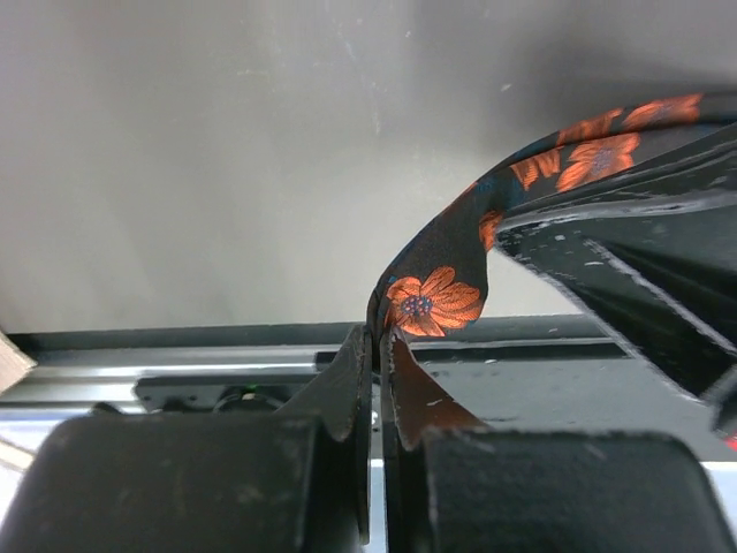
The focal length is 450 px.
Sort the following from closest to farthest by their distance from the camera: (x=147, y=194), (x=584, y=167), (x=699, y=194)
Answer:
(x=699, y=194), (x=584, y=167), (x=147, y=194)

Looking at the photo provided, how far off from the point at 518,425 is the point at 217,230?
0.261 meters

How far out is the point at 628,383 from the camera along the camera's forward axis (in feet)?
1.039

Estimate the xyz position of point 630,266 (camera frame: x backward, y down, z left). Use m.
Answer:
(-0.124, -0.003, -0.071)

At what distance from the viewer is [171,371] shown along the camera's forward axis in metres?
0.349

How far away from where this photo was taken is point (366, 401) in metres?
0.088

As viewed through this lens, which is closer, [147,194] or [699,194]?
[699,194]

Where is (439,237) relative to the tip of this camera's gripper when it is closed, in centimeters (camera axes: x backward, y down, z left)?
(0.2, -3.2, -2.0)

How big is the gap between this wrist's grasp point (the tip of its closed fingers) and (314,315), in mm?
160

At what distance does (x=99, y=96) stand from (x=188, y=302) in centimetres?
13.6

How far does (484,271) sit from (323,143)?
0.411 ft

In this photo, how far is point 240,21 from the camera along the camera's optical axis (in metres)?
0.201

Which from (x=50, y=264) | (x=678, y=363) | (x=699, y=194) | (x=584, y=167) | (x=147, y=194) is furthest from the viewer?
(x=50, y=264)

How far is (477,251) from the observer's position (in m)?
0.148

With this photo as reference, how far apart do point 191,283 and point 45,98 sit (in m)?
0.127

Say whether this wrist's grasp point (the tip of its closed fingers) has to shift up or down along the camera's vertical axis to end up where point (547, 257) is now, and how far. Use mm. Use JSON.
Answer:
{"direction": "up", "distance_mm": 26}

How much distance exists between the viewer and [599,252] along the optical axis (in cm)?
13.2

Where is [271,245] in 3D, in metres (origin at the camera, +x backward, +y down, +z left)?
(-0.273, -0.019, 0.063)

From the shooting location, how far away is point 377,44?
203 millimetres

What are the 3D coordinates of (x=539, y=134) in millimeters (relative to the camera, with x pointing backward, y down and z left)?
(-221, -71, -82)

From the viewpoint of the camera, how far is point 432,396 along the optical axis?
8.6 centimetres

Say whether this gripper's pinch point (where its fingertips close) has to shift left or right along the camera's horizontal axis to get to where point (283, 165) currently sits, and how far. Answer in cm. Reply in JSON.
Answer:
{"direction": "left", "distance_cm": 5.0}

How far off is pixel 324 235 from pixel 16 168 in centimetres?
17.9

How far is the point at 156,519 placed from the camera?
30 mm

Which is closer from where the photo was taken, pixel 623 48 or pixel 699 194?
pixel 699 194

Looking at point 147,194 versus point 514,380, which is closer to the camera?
point 147,194

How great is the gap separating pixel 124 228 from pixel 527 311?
25.7 centimetres
